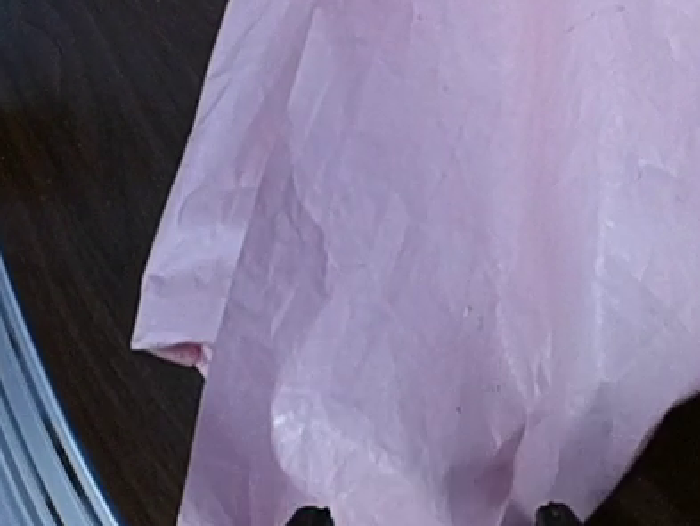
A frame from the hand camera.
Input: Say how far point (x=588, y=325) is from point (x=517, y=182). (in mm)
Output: approximately 35 mm
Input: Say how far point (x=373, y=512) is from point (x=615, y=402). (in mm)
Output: approximately 57 mm
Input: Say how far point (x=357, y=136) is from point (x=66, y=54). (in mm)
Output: approximately 205 mm
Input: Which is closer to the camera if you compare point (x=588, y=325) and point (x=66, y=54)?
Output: point (x=588, y=325)
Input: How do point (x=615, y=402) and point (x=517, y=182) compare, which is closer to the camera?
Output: point (x=615, y=402)
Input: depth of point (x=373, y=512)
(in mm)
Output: approximately 124 mm
